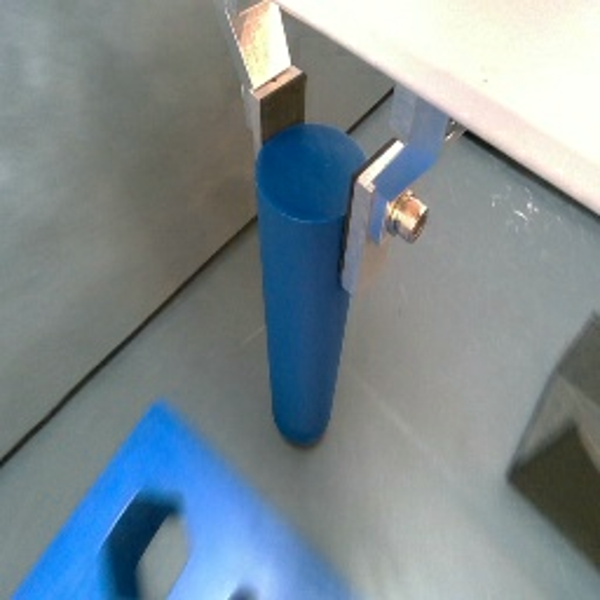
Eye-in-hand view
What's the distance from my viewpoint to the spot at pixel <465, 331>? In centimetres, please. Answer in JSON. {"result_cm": 29}
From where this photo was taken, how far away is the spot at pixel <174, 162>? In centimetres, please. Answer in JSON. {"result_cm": 30}
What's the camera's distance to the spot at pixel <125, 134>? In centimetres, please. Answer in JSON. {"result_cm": 28}
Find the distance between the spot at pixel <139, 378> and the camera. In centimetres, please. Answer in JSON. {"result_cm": 28}
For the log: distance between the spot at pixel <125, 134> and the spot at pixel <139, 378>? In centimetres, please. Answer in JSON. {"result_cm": 14}
